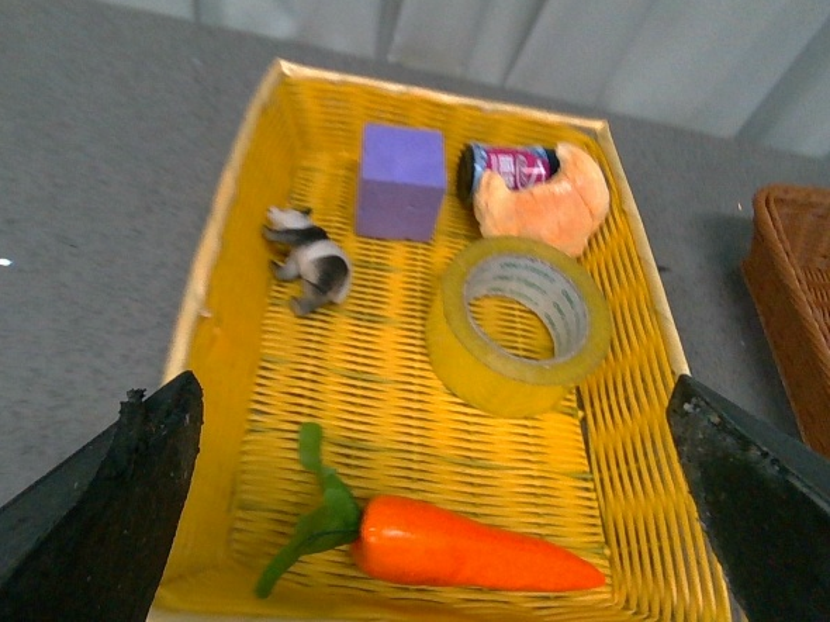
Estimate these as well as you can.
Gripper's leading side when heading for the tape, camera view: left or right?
Right.
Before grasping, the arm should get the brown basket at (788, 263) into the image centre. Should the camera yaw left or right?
Right.
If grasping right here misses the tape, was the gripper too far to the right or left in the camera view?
Left.
